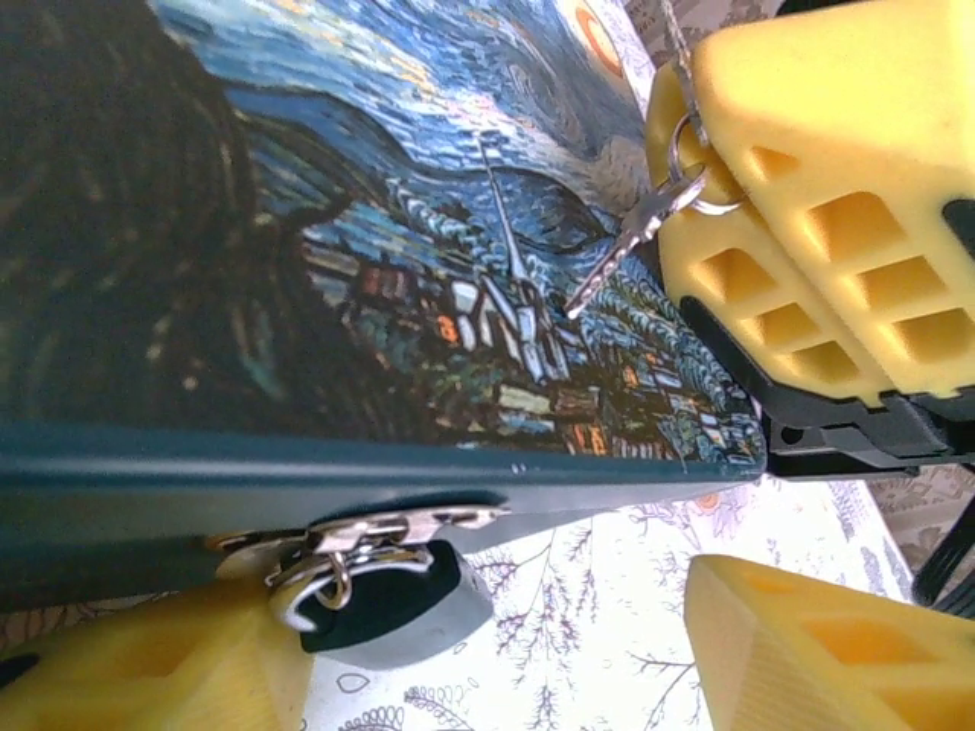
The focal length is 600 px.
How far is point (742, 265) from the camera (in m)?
0.098
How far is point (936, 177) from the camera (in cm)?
7.0
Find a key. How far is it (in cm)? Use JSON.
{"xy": [642, 224], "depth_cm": 8.5}
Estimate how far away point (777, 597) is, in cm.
7.4
